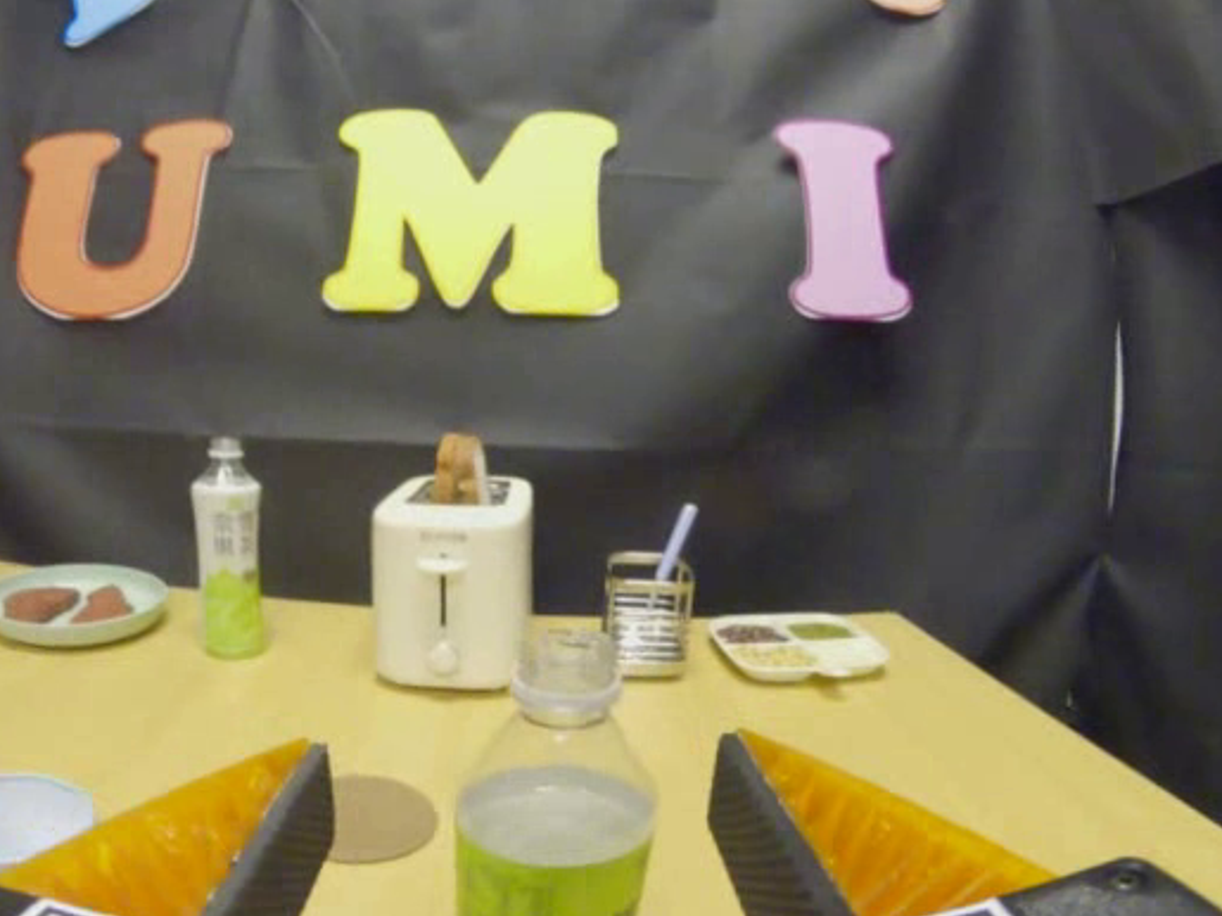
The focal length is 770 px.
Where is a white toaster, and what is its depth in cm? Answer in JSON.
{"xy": [452, 546], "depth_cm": 58.0}
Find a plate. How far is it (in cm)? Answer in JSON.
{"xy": [84, 577], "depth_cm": 73.2}
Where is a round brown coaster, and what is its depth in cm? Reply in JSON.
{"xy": [378, 808], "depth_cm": 40.3}
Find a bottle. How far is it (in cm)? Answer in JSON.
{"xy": [558, 796], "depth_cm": 19.2}
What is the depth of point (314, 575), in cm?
86.5
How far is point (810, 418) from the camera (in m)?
0.879
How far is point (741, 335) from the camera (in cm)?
86.9
